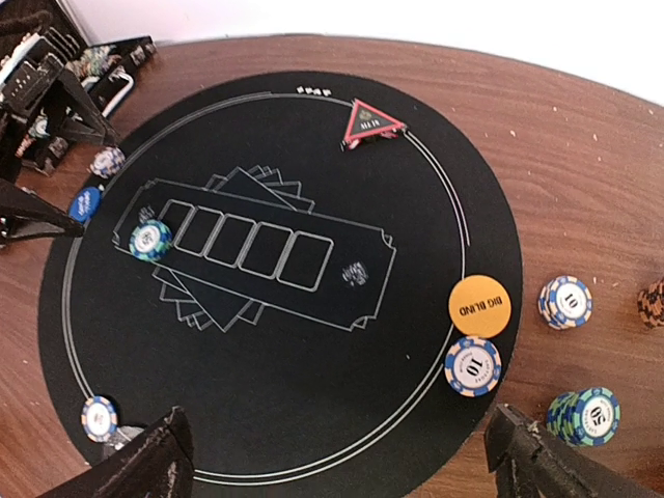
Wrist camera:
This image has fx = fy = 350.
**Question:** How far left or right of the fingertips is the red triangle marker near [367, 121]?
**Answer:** Right by 2.7 cm

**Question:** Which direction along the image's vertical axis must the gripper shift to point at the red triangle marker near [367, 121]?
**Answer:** Up

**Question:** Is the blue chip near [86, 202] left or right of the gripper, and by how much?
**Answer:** Left by 29.5 cm

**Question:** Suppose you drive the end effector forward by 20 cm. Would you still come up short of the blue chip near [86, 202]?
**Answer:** Yes

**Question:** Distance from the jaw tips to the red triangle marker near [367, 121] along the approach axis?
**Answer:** 29.0 cm

